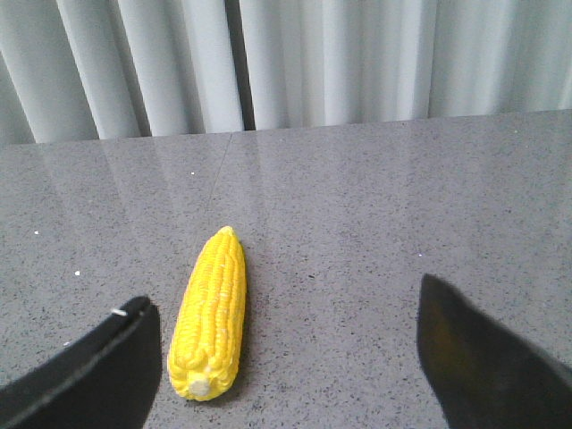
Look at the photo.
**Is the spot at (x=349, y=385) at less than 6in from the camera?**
no

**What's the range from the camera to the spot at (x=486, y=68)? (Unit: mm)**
around 661mm

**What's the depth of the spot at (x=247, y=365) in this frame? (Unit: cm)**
around 33.1cm

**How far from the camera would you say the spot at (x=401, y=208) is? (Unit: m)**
around 0.490m

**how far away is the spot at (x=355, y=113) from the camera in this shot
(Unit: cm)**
around 71.2cm

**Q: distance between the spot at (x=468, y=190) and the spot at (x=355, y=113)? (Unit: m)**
around 0.261m

